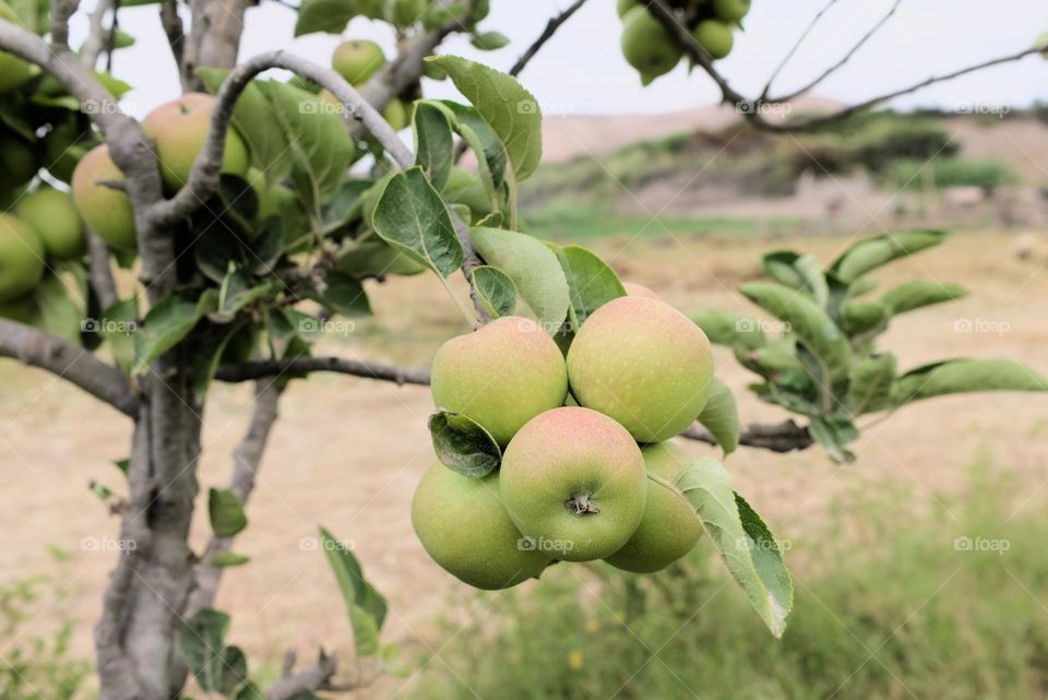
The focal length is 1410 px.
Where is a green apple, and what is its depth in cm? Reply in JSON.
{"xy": [574, 484], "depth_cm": 59.0}
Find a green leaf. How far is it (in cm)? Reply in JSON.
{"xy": [739, 541], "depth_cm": 55.7}
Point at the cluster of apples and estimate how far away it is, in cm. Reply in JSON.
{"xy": [569, 445], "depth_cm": 58.4}
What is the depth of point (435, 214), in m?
0.63
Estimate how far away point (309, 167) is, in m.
0.87
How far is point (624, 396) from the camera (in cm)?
61.9
